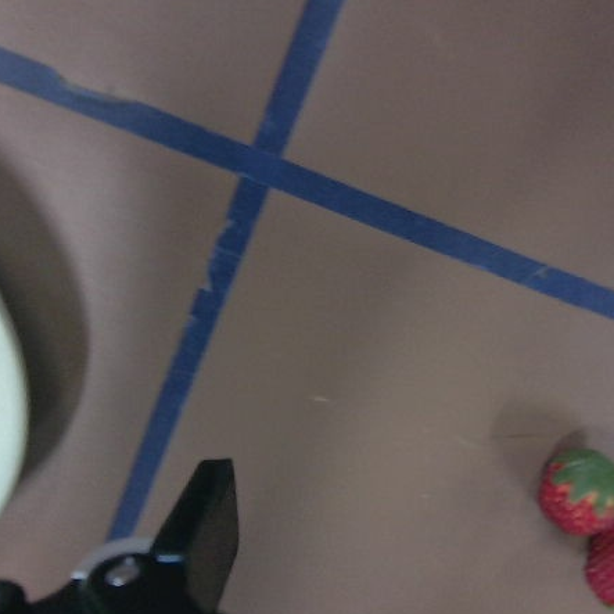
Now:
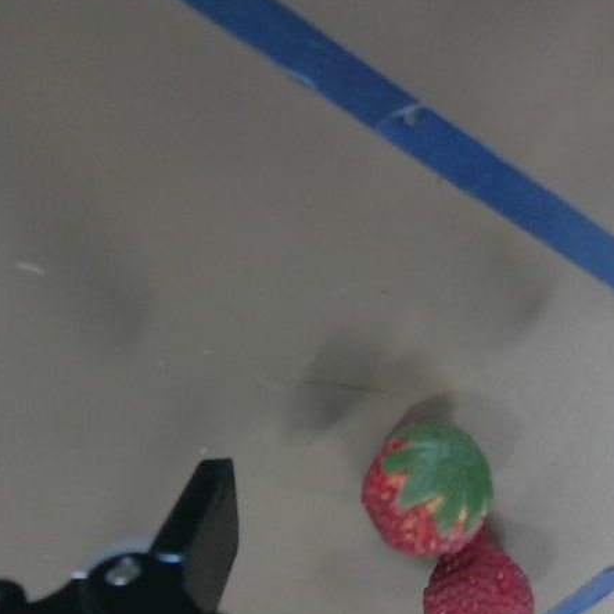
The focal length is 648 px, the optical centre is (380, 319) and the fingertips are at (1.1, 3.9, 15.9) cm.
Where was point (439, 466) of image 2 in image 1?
[590, 474]
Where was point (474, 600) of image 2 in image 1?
out of view
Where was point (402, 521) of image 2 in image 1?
[572, 513]
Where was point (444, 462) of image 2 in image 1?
[593, 471]
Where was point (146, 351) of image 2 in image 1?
[389, 437]
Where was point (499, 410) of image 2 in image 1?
out of view
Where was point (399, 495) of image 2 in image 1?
[570, 496]
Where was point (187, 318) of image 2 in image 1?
[414, 412]
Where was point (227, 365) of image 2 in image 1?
[439, 435]
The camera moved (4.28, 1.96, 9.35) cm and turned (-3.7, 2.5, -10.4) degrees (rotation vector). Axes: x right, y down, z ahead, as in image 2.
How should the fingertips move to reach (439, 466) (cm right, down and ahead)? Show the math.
Same point in image 1: (590, 474)
Lens distortion: small
With the camera's turn undone = (590, 474) rotated by (3.7, -2.5, 10.4) degrees = (530, 461)
Shift in x = 530 - 439 = 91 px
Pixels from centre = 530 - 380 = 150 px
Depth = (focal length · move right - pixels from centre · move ahead) / shift = (648 · 4.28 - 150 · 9.35) / 91 = (2773.44 - 1402.5) / 91 = 1370.94 / 91 = 15.1 cm
Right of the camera = (x - centre x) · depth / focal length = (439 - 380) · 15.1 / 648 = 1.4 cm
Down from the camera = (y - centre y) · depth / focal length = (466 - 319) · 15.1 / 648 = 3.4 cm
Offset = (right, down, depth) - fingertips = (1.4, 3.4, 15.1) - (1.1, 3.9, 15.9) = (0.3, -0.5, -0.8) cm
Is that point where the fingertips would close? yes
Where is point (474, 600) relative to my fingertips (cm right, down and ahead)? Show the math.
Same point in image 1: out of view, so can't triangulate
Depth by eye ≈ 17.5 cm
Right of the camera = (x - centre x) · depth / focal length = (474 - 380) · 17.5 / 648 = 2.5 cm
Down from the camera = (y - centre y) · depth / focal length = (600 - 319) · 17.5 / 648 = 7.6 cm
Offset = (right, down, depth) - fingertips = (2.5, 7.6, 17.5) - (1.1, 3.9, 15.9) = (1.4, 3.7, 1.6) cm
Is that point where the fingertips would close? no
